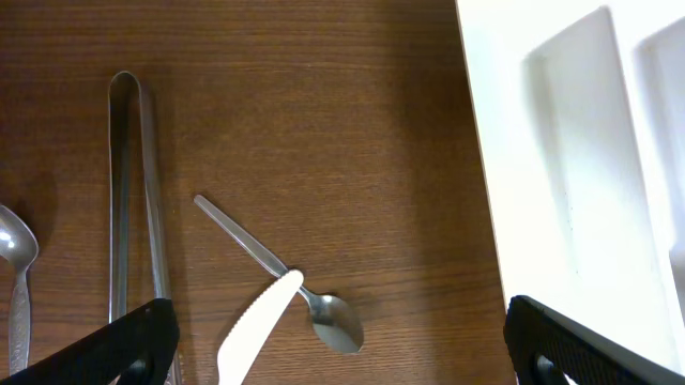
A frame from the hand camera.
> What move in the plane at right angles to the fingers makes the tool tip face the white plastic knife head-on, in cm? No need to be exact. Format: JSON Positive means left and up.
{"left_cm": 6, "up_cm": -11}
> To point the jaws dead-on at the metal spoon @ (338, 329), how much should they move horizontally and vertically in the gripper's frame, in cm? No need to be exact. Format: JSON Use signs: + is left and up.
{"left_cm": 0, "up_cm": -9}
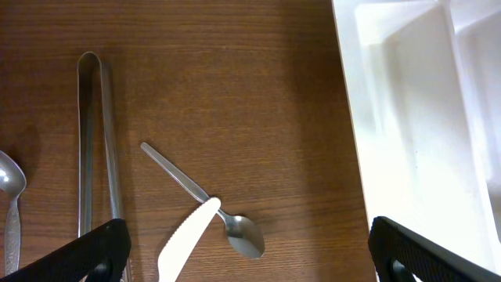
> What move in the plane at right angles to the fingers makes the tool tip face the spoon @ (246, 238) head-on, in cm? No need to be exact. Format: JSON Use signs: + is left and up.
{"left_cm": 0, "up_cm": -9}
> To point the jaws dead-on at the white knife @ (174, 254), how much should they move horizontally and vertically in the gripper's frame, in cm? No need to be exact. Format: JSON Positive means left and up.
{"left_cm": 6, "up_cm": -11}
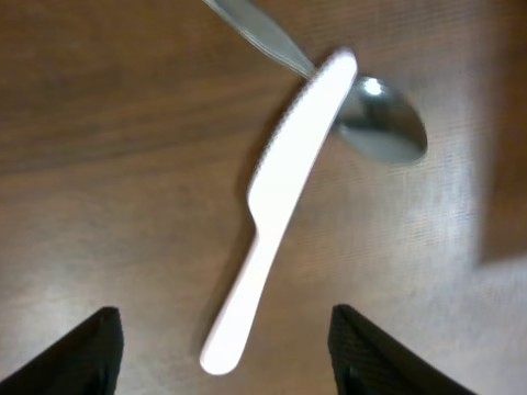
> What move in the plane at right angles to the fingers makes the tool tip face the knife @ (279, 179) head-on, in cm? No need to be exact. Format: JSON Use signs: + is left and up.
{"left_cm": -2, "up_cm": 1}
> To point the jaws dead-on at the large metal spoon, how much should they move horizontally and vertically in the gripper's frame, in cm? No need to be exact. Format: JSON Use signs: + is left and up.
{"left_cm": -6, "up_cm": 3}
